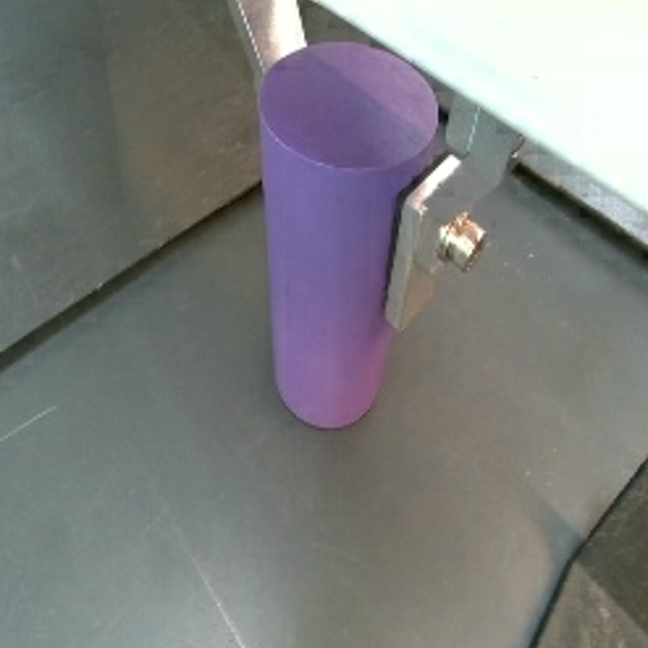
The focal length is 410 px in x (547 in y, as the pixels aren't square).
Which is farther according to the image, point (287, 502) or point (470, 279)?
point (470, 279)

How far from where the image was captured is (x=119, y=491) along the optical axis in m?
0.161

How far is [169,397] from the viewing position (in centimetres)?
18.1

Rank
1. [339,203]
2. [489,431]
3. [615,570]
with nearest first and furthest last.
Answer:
[339,203]
[615,570]
[489,431]

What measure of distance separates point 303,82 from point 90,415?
0.446 feet

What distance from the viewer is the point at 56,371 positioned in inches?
7.26

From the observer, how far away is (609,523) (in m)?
0.145

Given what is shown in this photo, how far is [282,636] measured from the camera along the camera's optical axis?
140 millimetres

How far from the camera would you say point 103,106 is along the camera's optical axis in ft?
0.639

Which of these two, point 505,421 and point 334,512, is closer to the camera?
point 334,512

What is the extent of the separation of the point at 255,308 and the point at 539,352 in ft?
0.464

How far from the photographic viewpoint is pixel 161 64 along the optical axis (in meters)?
0.208

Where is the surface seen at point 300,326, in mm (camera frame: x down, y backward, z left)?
(1, -154, 9)

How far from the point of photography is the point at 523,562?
0.156 metres

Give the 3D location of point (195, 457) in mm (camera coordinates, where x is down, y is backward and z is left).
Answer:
(42, -169, 53)

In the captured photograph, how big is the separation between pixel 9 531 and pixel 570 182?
1.015 ft

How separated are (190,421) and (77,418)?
0.048 metres

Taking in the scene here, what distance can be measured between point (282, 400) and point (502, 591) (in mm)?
103

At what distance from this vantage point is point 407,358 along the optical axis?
0.198 metres

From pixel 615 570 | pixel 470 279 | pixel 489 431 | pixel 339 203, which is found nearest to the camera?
pixel 339 203

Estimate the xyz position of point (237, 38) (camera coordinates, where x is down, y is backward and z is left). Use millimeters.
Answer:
(-121, -230, 49)

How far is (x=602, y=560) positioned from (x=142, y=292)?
215 millimetres

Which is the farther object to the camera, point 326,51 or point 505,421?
point 505,421
